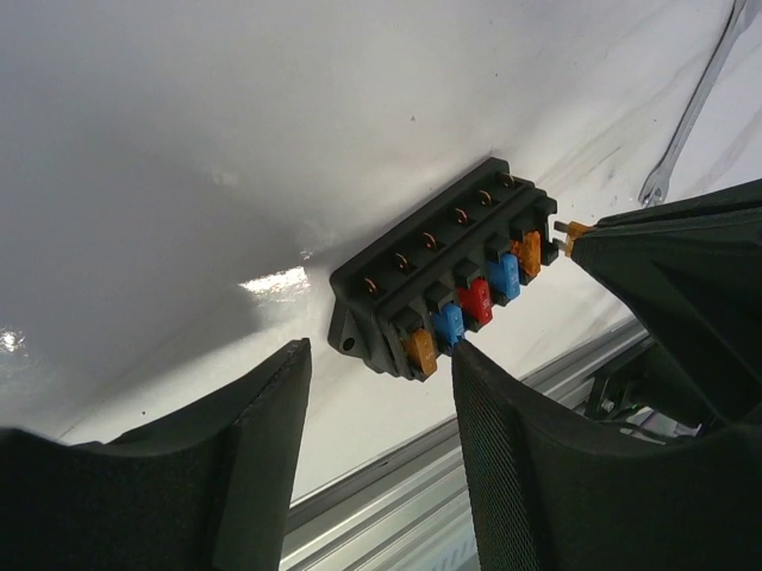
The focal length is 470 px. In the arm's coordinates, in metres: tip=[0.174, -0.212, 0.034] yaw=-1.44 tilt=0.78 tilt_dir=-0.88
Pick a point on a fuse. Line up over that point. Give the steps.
Fuse: at (419, 347)
Where the gripper would land: (311, 307)
Offset right in the picture: about 0.018 m
Offset up in the picture: about -0.005 m
Picture right, in the arm's axes = (cos(yaw), sin(yaw)) = (cos(-1.44), sin(-1.44)) = (0.130, -0.991)
Picture up, in the arm's axes = (-sin(yaw), cos(yaw)) = (0.991, 0.130)
Move = offset right * picture right + offset up * picture up = 0.018 * (0.130, -0.991) + (-0.005) * (0.991, 0.130) = (-0.003, -0.018) m
Target = tip + move = (0.174, -0.212) + (-0.003, -0.018) = (0.171, -0.230) m
Length of the move = sqrt((-0.003)^2 + (-0.018)^2) = 0.018 m
Lined up before the move (within 0.02 m)? 0.018 < 0.02, so yes
